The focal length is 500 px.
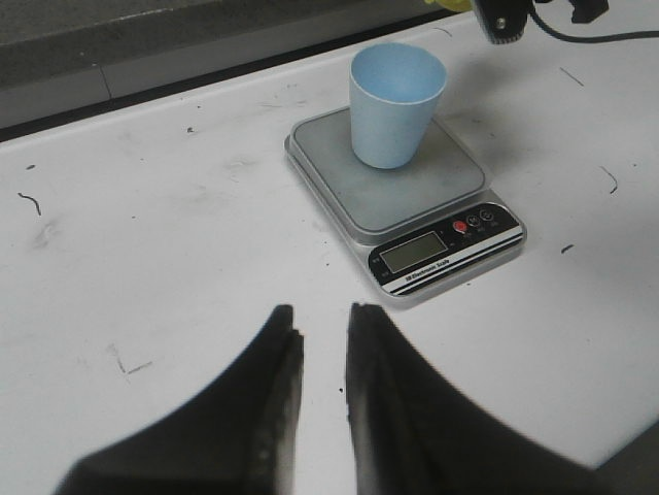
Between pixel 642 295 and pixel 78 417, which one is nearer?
pixel 78 417

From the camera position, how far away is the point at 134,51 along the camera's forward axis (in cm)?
48.3

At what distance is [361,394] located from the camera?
0.338ft

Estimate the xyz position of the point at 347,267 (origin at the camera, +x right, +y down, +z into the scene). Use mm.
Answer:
(14, 36, 422)

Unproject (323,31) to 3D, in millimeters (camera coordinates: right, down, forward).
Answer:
(-8, -226, 593)

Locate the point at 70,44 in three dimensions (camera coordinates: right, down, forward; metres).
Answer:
(-0.228, -0.157, 0.447)

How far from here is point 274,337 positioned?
10.4 centimetres

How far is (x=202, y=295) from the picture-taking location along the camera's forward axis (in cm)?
39.8

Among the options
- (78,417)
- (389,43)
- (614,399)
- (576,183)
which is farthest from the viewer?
(576,183)

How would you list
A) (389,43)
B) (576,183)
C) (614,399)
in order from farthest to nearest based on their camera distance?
(576,183) → (389,43) → (614,399)

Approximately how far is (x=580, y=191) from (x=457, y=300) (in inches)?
7.35

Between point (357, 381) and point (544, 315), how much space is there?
34.2cm

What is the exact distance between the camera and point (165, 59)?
0.511 meters

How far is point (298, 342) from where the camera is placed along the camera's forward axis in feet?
0.373

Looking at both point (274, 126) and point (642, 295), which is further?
point (274, 126)

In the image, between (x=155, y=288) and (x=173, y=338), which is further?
(x=155, y=288)

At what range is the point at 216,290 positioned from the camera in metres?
0.401

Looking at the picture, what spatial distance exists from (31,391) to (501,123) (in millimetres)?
491

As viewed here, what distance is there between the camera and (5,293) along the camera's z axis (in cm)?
38.8

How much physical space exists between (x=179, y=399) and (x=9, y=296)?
6.29 inches

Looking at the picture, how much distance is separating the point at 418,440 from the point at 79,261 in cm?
40.3

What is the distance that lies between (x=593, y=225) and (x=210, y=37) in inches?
16.20

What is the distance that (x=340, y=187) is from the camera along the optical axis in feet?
1.405
